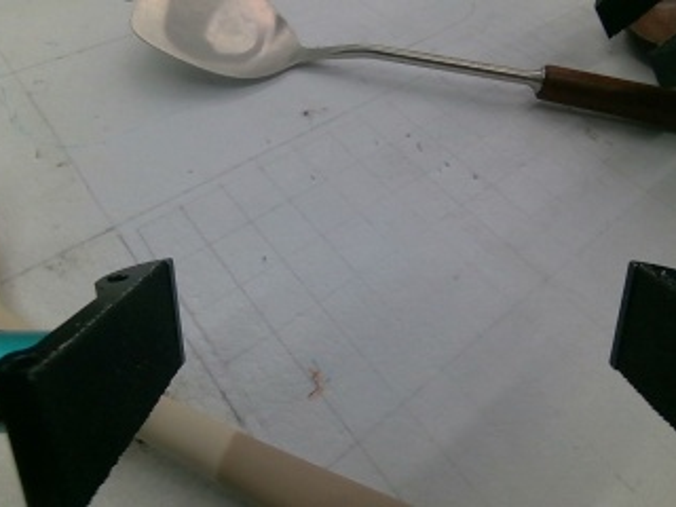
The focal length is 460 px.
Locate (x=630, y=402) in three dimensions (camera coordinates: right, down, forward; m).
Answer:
(0.101, 0.052, 0.155)

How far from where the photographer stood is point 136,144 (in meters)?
0.22

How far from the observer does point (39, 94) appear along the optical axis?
23.4 centimetres

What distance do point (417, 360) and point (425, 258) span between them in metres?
0.04

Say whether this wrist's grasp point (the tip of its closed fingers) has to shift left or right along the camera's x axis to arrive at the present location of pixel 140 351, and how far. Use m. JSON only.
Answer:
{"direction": "left", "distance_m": 0.048}

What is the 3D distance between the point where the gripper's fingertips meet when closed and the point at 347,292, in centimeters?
6.5

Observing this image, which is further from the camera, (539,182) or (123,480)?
(539,182)

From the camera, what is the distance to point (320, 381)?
0.15 m

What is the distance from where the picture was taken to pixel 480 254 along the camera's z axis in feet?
0.62

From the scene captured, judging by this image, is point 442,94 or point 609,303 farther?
point 442,94

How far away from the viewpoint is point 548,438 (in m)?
0.15

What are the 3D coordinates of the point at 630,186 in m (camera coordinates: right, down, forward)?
(0.140, -0.032, 0.214)

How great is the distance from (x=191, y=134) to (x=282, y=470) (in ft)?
0.53

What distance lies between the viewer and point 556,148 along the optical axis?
227 millimetres

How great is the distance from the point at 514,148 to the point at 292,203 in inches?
4.54

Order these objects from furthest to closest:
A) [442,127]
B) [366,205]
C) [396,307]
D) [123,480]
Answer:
[442,127], [366,205], [396,307], [123,480]

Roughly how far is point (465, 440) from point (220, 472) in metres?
0.08

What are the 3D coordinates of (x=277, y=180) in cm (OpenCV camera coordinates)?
(-2.7, -3.3, 20.7)

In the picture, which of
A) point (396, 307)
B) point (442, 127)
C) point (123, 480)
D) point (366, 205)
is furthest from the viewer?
point (442, 127)

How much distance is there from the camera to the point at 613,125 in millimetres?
239

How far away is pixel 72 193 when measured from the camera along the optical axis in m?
0.20

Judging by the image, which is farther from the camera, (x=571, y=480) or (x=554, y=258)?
(x=554, y=258)

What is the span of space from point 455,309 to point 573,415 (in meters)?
0.05

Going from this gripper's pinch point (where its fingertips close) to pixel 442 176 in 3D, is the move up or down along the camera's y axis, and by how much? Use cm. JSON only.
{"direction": "up", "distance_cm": 4.2}

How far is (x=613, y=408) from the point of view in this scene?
0.15 meters

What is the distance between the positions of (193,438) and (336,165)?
0.13 meters

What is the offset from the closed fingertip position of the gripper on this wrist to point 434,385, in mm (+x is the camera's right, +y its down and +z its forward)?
(20, 39, 44)
